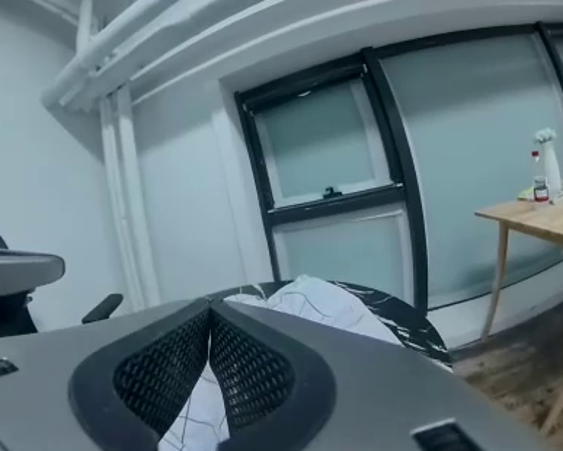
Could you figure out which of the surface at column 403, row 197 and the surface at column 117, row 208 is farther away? The surface at column 403, row 197
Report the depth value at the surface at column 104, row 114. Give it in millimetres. 1004 millimeters
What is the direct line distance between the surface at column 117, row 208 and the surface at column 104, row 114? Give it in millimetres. 672 millimeters
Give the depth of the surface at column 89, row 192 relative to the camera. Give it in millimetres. 1157 millimeters
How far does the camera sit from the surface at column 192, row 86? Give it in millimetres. 1101 millimeters
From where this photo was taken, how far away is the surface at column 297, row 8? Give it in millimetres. 893 millimeters
